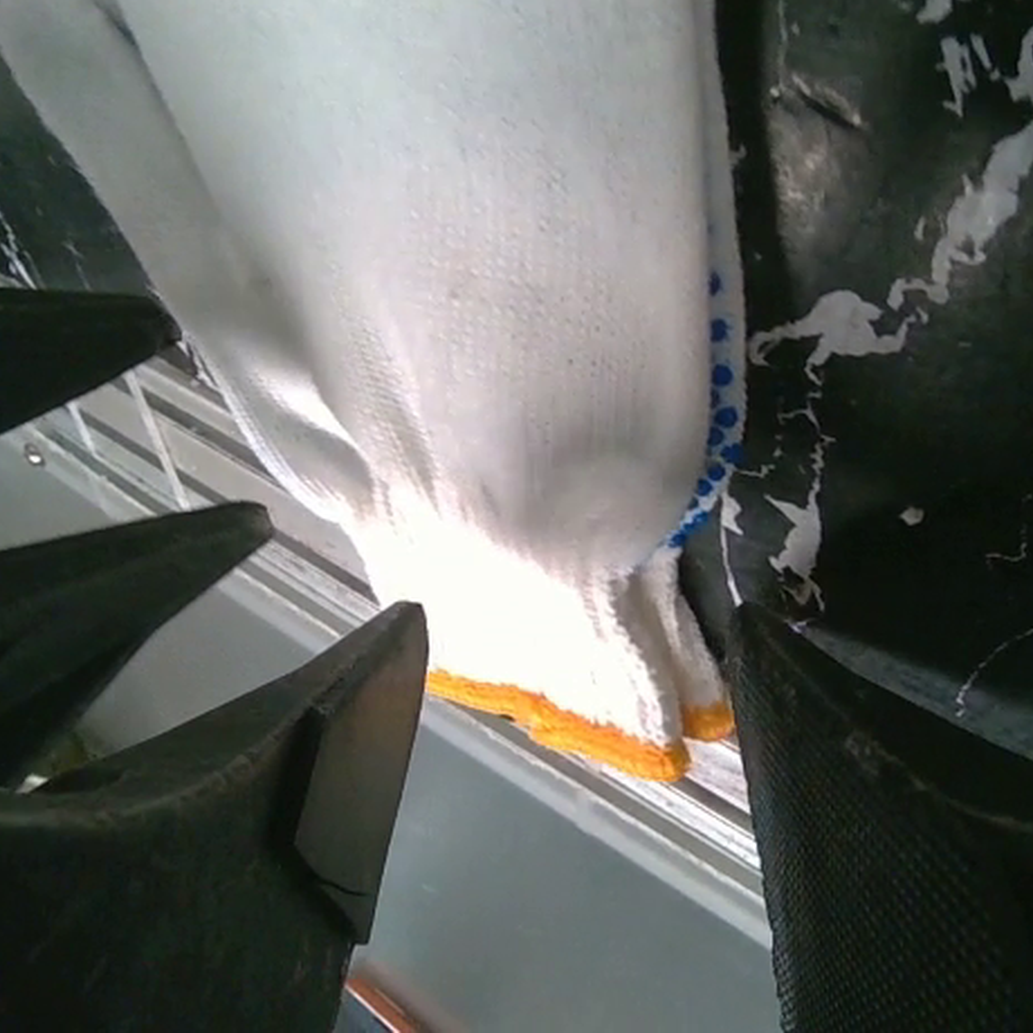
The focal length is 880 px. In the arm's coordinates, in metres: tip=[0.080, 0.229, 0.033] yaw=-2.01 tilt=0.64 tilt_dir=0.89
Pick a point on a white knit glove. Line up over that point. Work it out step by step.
White knit glove: pixel (403, 180)
Going straight down, the gripper lands at: (596, 599)
Gap right in the picture ≈ -0.037 m
Gap up in the picture ≈ 0.064 m
Picture right, in the arm's axes = (cos(yaw), sin(yaw)) = (cos(-2.01), sin(-2.01)) = (-0.425, -0.905)
Picture up, in the arm's axes = (-sin(yaw), cos(yaw)) = (0.905, -0.425)
Move = gap right × picture right + gap up × picture up = -0.037 × (-0.425, -0.905) + 0.064 × (0.905, -0.425) = (0.074, 0.006) m
Target = tip + move = (0.080, 0.229) + (0.074, 0.006) = (0.154, 0.235) m
Distance to move = √(0.074² + 0.006²) = 0.074 m
Already lined up (within 0.02 m)? 0.074 ≥ 0.02, so no
